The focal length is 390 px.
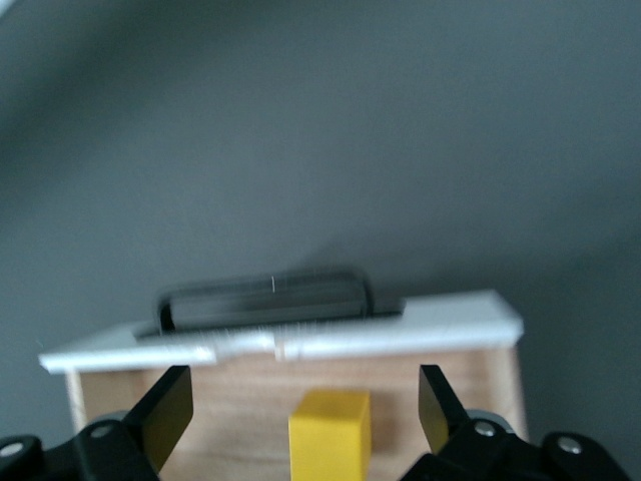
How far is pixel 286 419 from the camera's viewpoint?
1.019 feet

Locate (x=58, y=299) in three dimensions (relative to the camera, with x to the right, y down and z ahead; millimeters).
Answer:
(-321, 69, 467)

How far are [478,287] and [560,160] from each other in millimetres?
136

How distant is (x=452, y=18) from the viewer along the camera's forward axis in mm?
349

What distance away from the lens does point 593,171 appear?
13.52 inches

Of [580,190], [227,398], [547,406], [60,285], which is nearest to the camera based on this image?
[227,398]

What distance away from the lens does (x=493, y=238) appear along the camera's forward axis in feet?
1.202

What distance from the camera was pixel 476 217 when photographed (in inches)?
14.45

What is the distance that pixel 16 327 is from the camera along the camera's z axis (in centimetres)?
48.4

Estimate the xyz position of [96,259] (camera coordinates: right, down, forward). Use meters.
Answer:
(-0.265, 0.020, 0.450)

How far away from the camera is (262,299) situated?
0.413 metres

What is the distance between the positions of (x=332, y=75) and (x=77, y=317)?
0.406 meters

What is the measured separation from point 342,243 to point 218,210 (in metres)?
0.137

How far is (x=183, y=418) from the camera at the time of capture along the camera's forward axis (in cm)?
14.4

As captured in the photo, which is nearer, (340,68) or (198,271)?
(340,68)

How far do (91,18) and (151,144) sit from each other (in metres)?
0.150

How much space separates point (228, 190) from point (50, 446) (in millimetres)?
412

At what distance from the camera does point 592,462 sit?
0.293 ft

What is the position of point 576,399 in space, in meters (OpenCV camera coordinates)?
(0.244, 0.152, 0.370)

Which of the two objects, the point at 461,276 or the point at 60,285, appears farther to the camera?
the point at 60,285

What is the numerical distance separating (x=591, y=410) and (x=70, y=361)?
456mm

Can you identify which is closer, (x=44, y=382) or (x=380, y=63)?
(x=380, y=63)

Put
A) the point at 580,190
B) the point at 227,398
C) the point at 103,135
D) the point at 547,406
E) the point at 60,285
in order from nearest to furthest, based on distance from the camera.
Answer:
the point at 227,398 → the point at 580,190 → the point at 547,406 → the point at 103,135 → the point at 60,285
